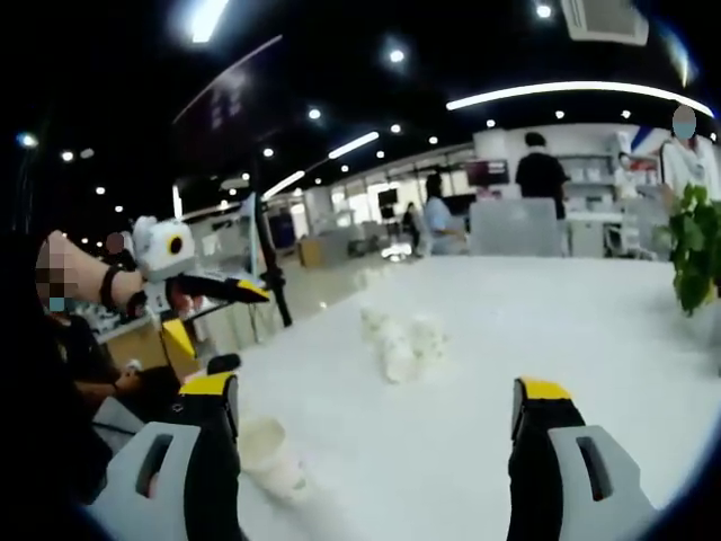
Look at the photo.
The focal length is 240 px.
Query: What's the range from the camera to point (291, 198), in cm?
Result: Looks like 499.1cm.
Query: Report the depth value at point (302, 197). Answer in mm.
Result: Roughly 5012mm.
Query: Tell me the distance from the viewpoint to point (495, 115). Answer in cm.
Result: It's about 341.3cm away.
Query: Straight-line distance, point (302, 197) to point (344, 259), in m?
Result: approx 1.697m
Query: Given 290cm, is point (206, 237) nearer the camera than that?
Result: nope
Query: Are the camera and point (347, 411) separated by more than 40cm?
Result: nope
